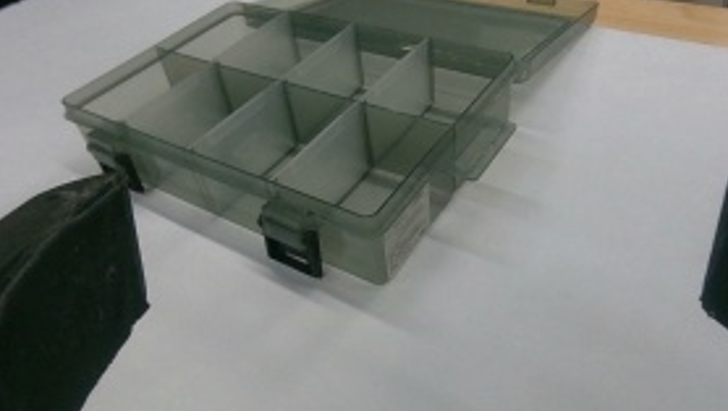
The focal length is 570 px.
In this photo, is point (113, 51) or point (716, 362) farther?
point (113, 51)

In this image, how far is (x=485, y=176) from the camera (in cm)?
27.5

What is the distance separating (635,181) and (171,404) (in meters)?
0.217

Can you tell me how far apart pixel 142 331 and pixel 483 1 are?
0.321 metres

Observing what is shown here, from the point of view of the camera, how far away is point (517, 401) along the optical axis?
189 mm

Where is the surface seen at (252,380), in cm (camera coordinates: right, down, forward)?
(-4.0, 6.4, 20.9)

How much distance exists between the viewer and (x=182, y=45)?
0.339 m

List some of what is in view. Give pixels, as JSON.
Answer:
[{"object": "box", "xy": [312, 124]}]

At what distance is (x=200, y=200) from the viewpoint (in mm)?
274

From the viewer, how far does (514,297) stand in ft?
0.721

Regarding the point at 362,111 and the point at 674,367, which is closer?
the point at 674,367

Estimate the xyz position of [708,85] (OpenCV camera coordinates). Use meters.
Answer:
(0.189, -0.066, 0.305)

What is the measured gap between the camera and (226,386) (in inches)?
8.20

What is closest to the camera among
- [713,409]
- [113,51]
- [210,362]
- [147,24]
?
[713,409]

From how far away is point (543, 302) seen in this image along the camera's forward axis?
216mm

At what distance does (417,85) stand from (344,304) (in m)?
0.132

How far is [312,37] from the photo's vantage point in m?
0.349

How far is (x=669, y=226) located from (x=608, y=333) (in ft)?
0.213
